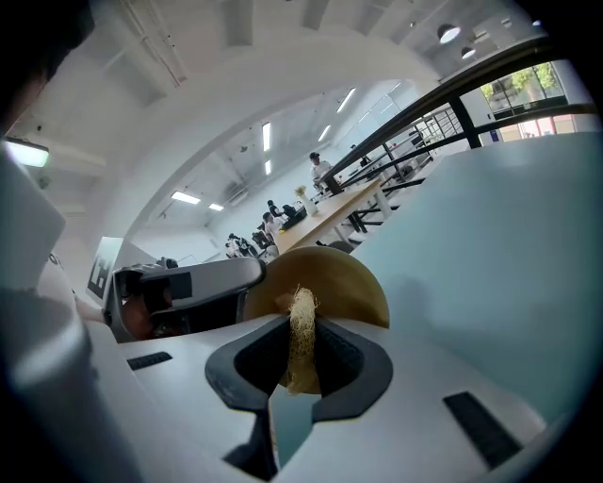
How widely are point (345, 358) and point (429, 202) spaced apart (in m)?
0.35

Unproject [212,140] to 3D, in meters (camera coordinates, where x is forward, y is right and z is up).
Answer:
(1.310, -1.067, 1.214)

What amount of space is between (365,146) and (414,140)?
3.45 metres

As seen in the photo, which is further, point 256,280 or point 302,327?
point 256,280

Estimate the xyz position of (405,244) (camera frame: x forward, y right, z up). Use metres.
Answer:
(0.215, 0.179, -0.005)

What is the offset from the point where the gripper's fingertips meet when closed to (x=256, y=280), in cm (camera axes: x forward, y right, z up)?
(1.6, -3.4, 1.8)

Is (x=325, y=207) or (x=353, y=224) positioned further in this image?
(x=353, y=224)

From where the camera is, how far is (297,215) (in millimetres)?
1513

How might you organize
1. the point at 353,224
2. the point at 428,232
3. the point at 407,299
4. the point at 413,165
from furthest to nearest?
the point at 413,165, the point at 353,224, the point at 428,232, the point at 407,299

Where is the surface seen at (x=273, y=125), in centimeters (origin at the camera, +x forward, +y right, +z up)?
(341.4, -82.8, 337.2)

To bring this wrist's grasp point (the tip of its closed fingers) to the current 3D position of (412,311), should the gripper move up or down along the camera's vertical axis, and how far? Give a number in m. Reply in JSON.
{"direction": "down", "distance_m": 0.026}

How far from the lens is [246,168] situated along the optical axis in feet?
15.44

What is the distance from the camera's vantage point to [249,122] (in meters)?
1.50

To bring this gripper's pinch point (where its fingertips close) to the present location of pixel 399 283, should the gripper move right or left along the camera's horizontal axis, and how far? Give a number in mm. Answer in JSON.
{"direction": "right", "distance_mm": 141}

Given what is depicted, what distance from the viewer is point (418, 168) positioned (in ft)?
7.94

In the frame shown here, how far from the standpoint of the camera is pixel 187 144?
1233 millimetres

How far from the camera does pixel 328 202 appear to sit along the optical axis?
4.323 ft

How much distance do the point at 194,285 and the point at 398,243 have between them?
295 mm

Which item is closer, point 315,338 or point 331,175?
point 315,338

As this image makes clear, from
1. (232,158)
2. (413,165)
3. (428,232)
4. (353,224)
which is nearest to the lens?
(428,232)

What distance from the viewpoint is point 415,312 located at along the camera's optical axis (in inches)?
4.89

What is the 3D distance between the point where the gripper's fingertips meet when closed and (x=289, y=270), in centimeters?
4.0

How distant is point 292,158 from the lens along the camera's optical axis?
5.19m

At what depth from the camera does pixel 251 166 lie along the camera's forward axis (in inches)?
191.94

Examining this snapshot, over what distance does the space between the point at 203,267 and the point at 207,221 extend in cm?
692.4

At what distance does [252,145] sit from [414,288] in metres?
4.99
